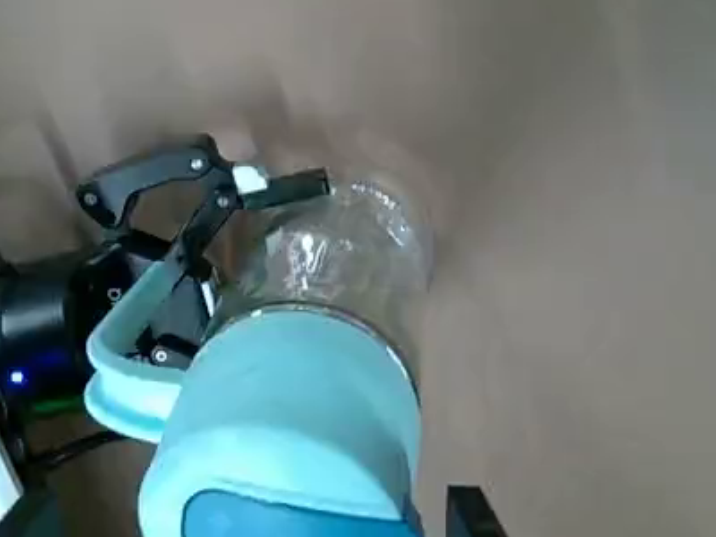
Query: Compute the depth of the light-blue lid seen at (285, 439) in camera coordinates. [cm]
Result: 13.9 cm or so.
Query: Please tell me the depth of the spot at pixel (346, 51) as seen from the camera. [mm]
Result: I'd say 316 mm.
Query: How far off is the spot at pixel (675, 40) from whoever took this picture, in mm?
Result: It's about 306 mm away.
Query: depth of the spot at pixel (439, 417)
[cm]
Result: Roughly 35.6 cm from the viewpoint.
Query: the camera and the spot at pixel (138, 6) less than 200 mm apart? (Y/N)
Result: N
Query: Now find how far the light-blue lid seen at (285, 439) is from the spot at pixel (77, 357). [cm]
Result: I'd say 17.5 cm.
